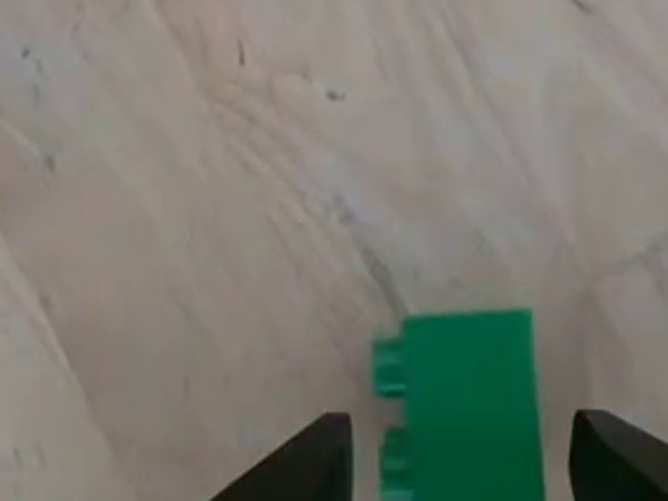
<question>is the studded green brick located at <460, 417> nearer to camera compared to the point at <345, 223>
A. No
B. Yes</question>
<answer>B</answer>
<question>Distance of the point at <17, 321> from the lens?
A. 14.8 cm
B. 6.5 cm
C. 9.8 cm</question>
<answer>A</answer>
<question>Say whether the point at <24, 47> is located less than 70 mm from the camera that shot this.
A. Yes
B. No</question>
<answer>B</answer>
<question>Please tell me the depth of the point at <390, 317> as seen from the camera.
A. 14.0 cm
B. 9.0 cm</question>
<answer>A</answer>
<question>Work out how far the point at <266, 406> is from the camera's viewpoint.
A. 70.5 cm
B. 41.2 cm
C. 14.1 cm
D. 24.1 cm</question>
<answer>C</answer>
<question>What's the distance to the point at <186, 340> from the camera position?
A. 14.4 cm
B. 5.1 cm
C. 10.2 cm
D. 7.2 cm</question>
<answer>A</answer>
